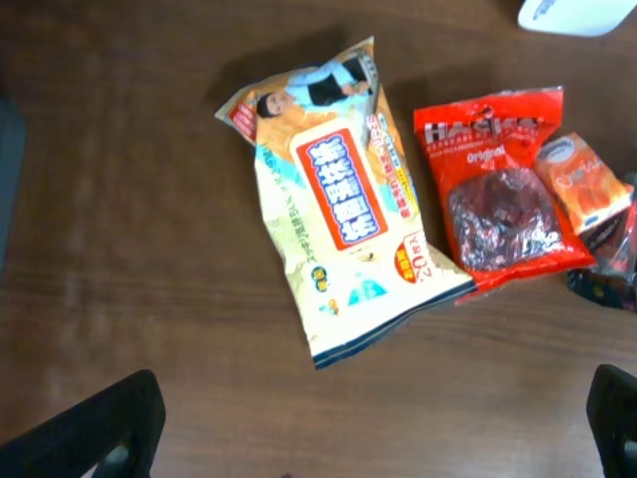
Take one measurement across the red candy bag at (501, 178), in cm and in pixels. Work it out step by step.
Physical span ≈ 14.2 cm
Edge pixels: (485, 96), (521, 277)
Apparent span = √((521 - 485)² + (277 - 96)²) = 185 px
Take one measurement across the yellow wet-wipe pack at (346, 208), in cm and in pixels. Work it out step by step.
Physical span ≈ 20.2 cm
Edge pixels: (291, 73), (395, 326)
Apparent span = √((395 - 291)² + (326 - 73)²) = 274 px
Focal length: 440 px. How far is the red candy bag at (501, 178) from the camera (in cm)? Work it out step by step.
Depth = focal length · physical span / apparent span = 440 · 14.2 / 185 = 33.8 cm
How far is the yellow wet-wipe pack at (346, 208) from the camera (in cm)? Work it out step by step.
Depth = focal length · physical span / apparent span = 440 · 20.2 / 274 = 32.4 cm
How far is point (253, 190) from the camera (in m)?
0.352
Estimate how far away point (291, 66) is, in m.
0.363
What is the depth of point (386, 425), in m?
0.348
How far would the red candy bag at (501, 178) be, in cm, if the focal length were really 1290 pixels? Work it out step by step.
Depth = focal length · physical span / apparent span = 1290 · 14.2 / 185 = 99.0 cm
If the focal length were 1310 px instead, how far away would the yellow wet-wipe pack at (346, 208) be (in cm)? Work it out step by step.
Depth = focal length · physical span / apparent span = 1310 · 20.2 / 274 = 96.6 cm
